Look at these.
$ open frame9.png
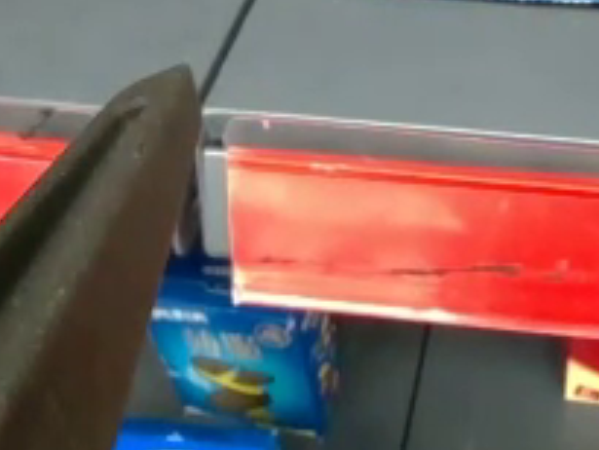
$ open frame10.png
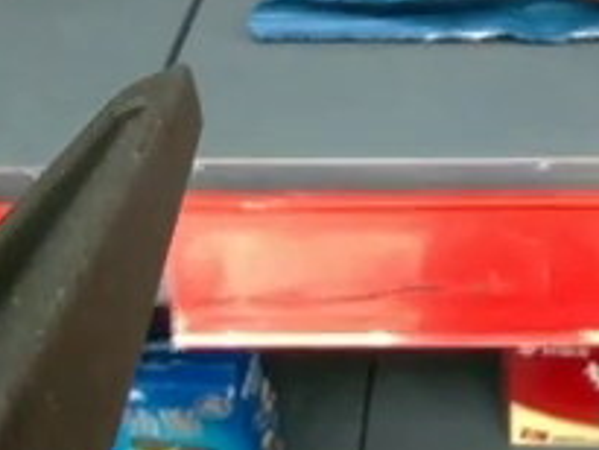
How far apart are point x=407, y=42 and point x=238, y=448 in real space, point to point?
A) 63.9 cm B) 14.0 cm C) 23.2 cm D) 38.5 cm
D
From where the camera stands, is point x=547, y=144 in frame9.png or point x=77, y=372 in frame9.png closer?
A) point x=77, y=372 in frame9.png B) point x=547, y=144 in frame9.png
A
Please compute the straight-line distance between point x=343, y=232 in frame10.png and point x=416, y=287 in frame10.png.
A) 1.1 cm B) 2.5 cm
B
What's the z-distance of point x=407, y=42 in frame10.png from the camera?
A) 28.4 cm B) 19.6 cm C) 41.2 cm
A
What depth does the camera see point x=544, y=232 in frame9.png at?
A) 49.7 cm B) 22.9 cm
B
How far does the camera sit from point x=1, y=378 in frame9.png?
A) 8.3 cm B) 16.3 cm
A
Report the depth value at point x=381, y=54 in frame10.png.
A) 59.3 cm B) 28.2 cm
B
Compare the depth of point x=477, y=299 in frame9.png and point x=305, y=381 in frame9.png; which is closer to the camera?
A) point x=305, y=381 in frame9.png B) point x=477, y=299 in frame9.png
B
